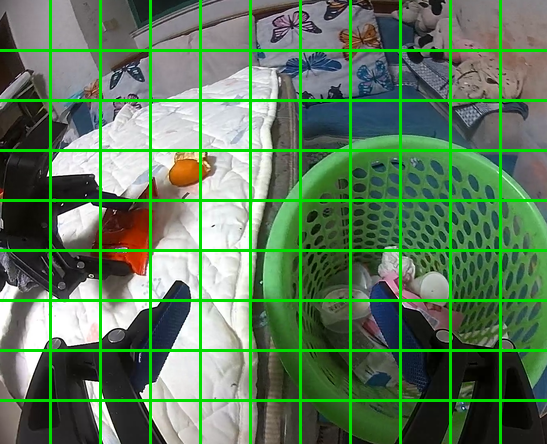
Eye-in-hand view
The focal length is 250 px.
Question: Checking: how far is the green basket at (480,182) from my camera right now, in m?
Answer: 0.190 m.

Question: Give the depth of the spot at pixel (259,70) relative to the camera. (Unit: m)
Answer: 0.462 m.

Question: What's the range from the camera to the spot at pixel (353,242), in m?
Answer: 0.310 m.

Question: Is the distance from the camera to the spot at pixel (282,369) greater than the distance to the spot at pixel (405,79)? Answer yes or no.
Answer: No.

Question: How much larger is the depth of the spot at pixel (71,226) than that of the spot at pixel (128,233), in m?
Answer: 0.072 m.

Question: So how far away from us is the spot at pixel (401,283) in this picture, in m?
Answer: 0.252 m.

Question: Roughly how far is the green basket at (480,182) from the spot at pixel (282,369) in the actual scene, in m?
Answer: 0.253 m.

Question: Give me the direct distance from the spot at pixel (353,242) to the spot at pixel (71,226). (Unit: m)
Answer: 0.405 m.

